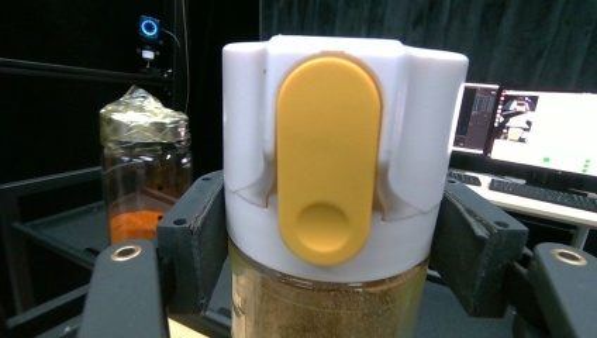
Where in the image can you see a spice jar? It may not be in the frame, in which case answer "can't see it". Answer: x=331, y=211
Could you check if the point at x=286, y=283 is closer to the camera than 17cm? Yes or no? Answer: Yes
camera to the point at x=507, y=41 distance pls
Give it in cm. Just the number. Answer: 144.3
